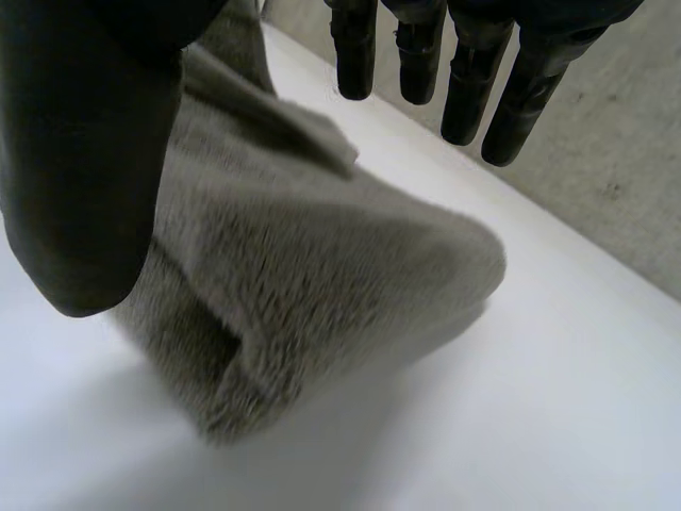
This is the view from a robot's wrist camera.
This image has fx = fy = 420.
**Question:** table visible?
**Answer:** yes

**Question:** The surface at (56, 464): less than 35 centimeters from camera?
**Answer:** yes

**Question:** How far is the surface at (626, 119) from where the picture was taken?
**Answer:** 54.2 centimeters

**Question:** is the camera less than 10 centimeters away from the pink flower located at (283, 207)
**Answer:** I can't see the pink flower here.

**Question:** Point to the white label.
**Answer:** I can't answer that: there isn't a white label in the photo.

